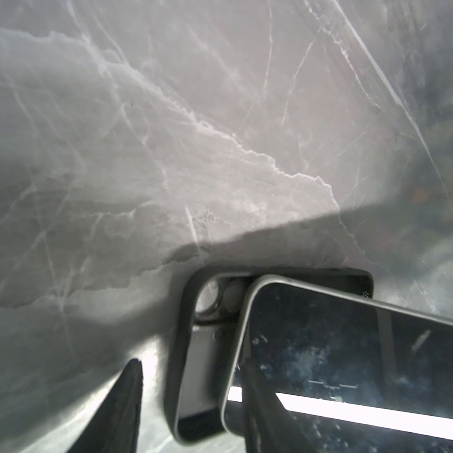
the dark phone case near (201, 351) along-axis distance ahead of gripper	0.5 inches
